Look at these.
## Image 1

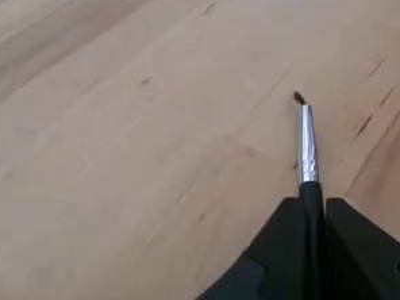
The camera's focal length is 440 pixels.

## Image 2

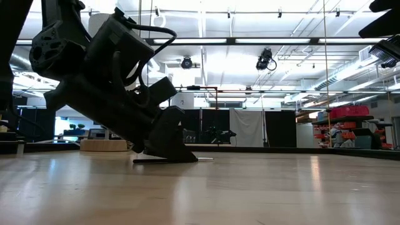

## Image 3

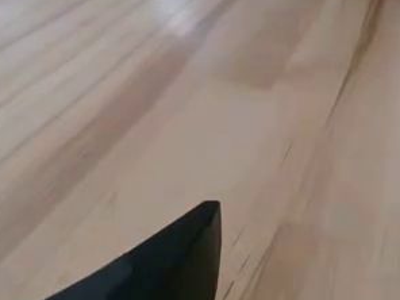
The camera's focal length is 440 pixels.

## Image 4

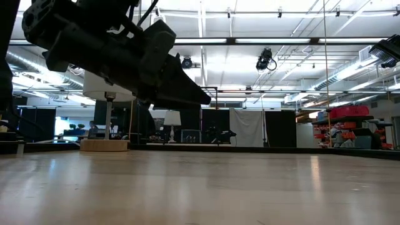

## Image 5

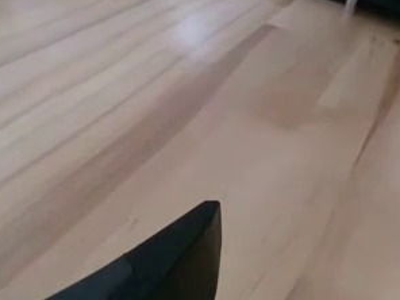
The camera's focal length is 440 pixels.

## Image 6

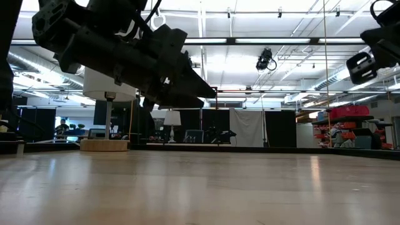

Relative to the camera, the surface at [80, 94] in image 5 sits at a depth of 32cm.
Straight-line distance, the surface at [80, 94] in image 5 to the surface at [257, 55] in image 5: 15cm.
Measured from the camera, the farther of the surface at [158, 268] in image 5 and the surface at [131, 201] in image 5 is the surface at [131, 201] in image 5.
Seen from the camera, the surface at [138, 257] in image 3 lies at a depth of 8cm.
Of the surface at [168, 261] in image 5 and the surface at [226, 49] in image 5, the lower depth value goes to the surface at [168, 261] in image 5.
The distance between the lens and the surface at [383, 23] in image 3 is 37cm.
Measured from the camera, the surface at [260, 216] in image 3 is 22cm away.
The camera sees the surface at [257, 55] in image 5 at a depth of 37cm.
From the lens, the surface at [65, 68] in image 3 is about 34cm away.
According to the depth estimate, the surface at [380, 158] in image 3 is 24cm from the camera.
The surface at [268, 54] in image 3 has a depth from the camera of 34cm.
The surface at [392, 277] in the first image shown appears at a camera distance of 6cm.
